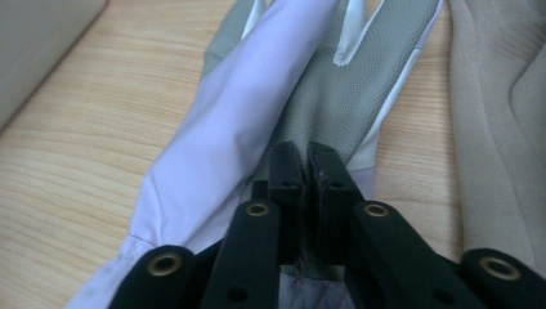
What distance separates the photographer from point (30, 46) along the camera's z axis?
0.21m

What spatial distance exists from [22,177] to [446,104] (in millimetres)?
254

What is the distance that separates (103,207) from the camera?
0.15 meters

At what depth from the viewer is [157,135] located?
0.555 feet

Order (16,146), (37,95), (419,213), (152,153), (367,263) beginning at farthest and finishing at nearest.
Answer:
1. (37,95)
2. (16,146)
3. (152,153)
4. (419,213)
5. (367,263)

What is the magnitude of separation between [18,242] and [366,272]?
19.0cm

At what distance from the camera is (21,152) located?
19.3 cm

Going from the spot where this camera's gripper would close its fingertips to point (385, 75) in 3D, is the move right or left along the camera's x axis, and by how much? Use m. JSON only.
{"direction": "right", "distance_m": 0.038}

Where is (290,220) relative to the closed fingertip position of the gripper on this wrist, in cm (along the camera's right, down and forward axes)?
(-0.4, 1.0, -3.4)

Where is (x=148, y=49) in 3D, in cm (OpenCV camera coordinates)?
(-9.5, -8.1, 21.4)

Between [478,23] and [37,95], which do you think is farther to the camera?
[37,95]

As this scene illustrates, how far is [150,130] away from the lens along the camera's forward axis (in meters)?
0.17

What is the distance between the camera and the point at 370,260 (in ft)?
0.20

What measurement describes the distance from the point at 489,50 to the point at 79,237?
0.23m

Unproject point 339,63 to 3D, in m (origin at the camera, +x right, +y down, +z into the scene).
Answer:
(0.032, -0.043, 0.132)

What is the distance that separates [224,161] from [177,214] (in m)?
0.03

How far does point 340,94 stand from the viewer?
12.5 cm

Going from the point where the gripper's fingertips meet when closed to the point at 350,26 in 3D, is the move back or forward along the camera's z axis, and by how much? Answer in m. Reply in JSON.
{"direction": "forward", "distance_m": 0.026}

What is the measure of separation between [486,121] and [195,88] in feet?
0.52

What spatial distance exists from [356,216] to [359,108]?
6.0 cm

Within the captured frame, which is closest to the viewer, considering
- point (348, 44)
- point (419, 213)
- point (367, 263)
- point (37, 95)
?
point (367, 263)

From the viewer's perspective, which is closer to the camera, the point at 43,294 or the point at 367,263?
the point at 367,263

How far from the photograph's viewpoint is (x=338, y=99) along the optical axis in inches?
4.92

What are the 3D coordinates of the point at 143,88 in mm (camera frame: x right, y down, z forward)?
(-89, -47, 194)

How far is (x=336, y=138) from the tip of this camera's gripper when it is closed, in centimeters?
2.5

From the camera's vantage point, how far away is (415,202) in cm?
11.6

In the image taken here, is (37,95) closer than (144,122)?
No
